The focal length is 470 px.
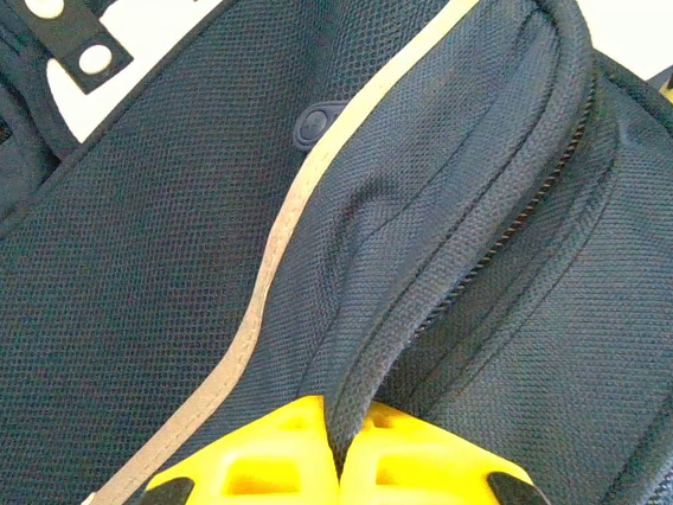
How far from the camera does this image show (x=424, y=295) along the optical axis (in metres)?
0.072

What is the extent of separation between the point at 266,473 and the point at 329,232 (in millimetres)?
49

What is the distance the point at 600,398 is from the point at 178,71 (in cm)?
14.5

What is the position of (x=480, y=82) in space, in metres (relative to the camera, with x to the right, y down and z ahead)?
(0.029, -0.034, 0.094)

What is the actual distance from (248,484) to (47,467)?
9.3cm

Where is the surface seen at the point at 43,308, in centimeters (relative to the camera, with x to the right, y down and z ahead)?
(-9.0, 1.7, 14.1)

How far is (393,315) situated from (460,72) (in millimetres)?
56

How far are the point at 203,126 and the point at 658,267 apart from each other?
0.124 meters

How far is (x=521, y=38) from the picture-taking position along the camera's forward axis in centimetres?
9.3

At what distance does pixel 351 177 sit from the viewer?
0.333 feet

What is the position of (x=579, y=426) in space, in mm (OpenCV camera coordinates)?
(43, 31, 82)

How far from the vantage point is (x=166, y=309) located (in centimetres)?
13.5

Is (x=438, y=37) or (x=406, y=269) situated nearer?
(x=406, y=269)

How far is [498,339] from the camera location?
0.290 feet

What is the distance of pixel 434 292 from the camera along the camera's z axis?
2.84 inches

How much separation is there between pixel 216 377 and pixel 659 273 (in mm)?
104

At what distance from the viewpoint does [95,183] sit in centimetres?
15.0

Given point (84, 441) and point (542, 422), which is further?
point (84, 441)

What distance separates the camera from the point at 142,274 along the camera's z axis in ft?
0.455

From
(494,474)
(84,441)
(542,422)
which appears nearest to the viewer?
(494,474)

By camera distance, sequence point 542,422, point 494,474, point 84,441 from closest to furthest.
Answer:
point 494,474 → point 542,422 → point 84,441

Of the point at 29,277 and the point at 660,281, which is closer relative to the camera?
the point at 660,281

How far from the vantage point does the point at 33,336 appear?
0.138 meters
